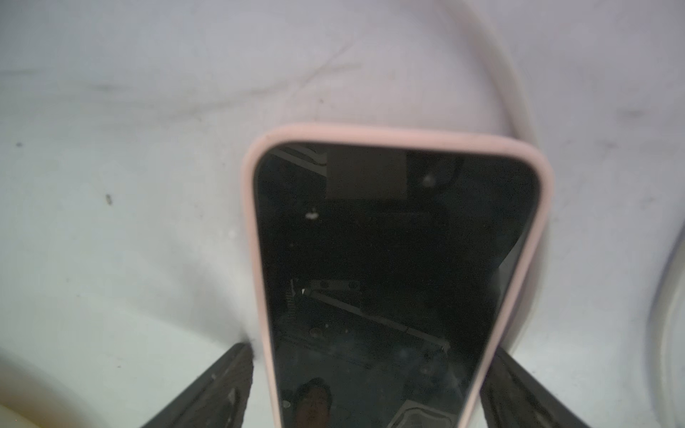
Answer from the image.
**Question:** Which vertical way does the arm shift, in its camera's picture, to aim straight at the phone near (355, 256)?
**Answer:** up

**Question:** My fingers vs the phone: how far apart, left to right in centimeters? Digits only. Count right as positive.
**Answer:** +0.1

**Question:** Estimate how far from the lens the phone is. Give it in centimeters. Digits only.
**Answer:** 7.0

